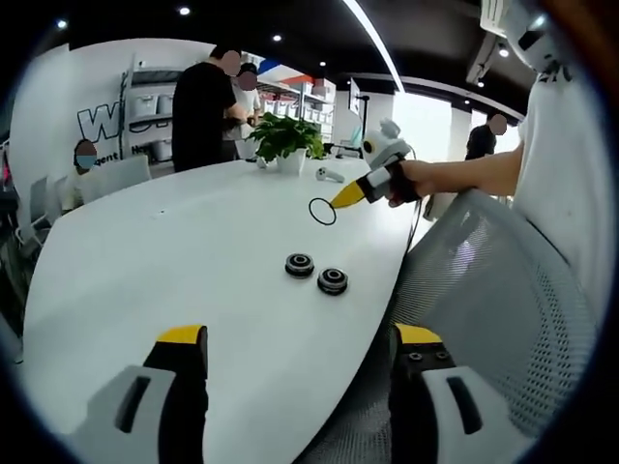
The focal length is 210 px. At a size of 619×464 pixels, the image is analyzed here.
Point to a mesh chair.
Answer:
[484,291]

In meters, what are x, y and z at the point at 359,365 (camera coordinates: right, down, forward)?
(0.056, 0.137, 0.177)

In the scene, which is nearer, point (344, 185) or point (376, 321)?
point (376, 321)

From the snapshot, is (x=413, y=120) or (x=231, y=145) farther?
(x=413, y=120)

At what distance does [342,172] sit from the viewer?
1105 mm

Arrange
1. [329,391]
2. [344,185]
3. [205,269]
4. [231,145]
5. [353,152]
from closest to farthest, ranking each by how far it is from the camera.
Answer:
[329,391], [205,269], [344,185], [231,145], [353,152]

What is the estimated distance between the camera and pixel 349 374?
16.7 centimetres

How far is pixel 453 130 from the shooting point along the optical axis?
3.842 metres

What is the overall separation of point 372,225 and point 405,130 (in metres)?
5.562

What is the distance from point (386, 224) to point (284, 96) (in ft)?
13.074

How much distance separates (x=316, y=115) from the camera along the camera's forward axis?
3.899 metres

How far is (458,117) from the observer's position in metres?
3.609

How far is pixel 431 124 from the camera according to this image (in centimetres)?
410.0

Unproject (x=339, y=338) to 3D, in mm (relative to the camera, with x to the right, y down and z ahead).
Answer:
(39, 117, 208)

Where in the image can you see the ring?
[313,209]

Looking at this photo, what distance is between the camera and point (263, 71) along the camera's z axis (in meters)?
2.882

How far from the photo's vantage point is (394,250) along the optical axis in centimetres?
38.7

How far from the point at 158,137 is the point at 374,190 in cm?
287.2

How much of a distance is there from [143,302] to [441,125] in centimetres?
620.7
